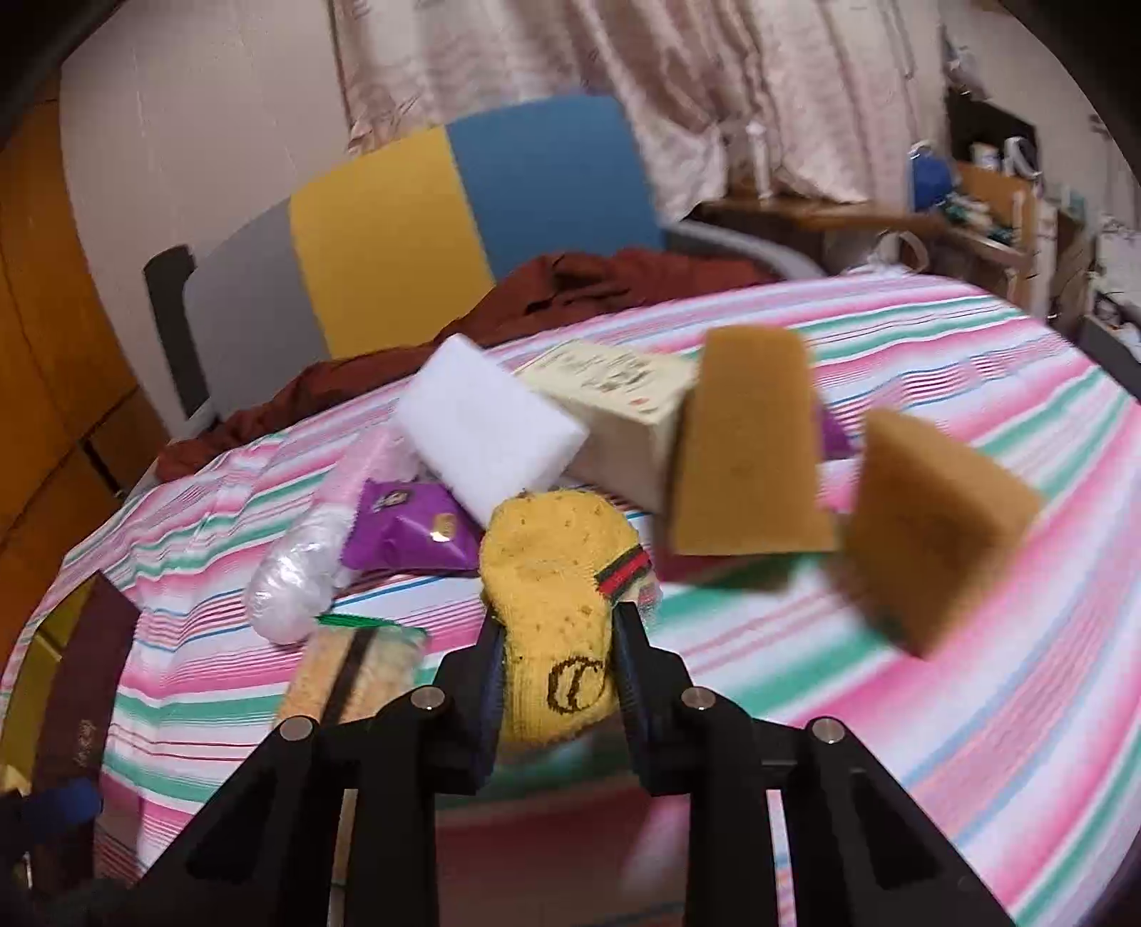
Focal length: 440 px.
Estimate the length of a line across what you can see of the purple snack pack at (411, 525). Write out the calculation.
Physical span ≈ 4.4 cm
Edges: (410, 481), (413, 575)
Span in pixels = √((413 - 410)² + (575 - 481)²) = 94 px
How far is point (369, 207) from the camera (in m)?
0.698
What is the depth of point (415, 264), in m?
0.764
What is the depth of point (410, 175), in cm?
68.4
